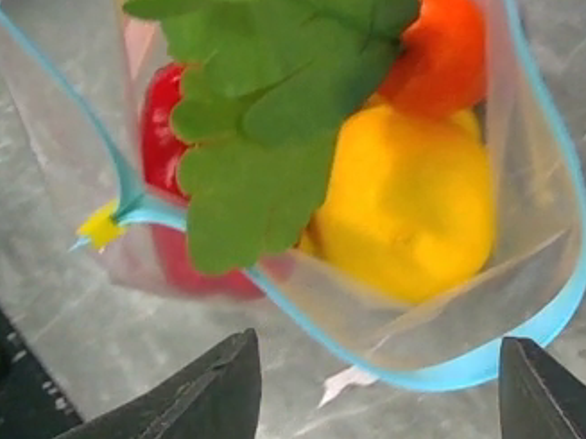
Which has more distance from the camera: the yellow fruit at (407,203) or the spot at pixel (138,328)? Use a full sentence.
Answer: Of the spot at pixel (138,328) and the yellow fruit at (407,203), the one with the larger depth is the spot at pixel (138,328).
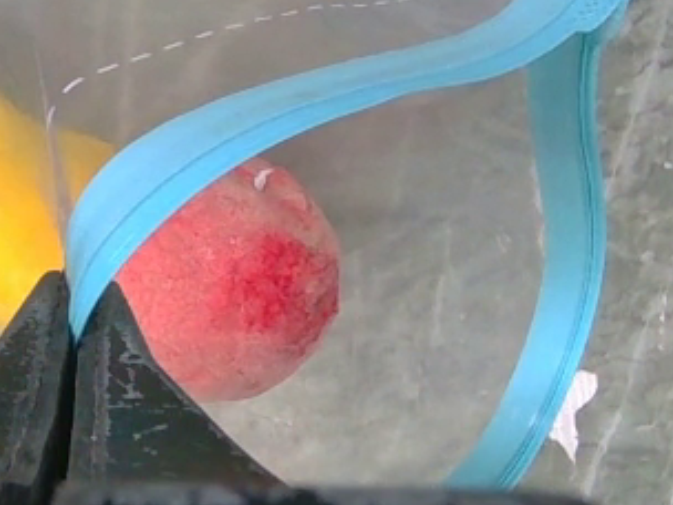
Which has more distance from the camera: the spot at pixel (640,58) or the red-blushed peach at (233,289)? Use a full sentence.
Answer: Of the red-blushed peach at (233,289) and the spot at pixel (640,58), the one with the larger depth is the spot at pixel (640,58).
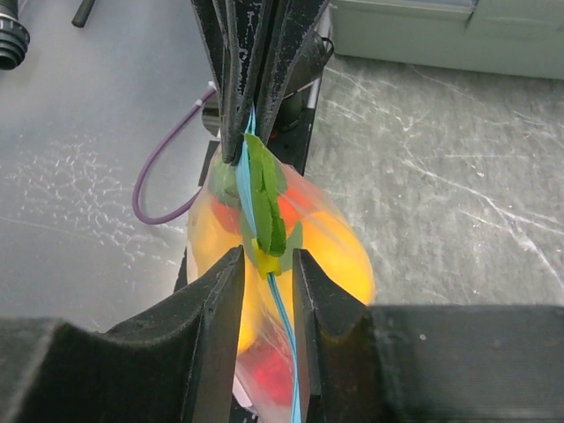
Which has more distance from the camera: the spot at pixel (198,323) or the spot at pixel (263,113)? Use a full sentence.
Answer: Of the spot at pixel (263,113) and the spot at pixel (198,323), the one with the larger depth is the spot at pixel (263,113).
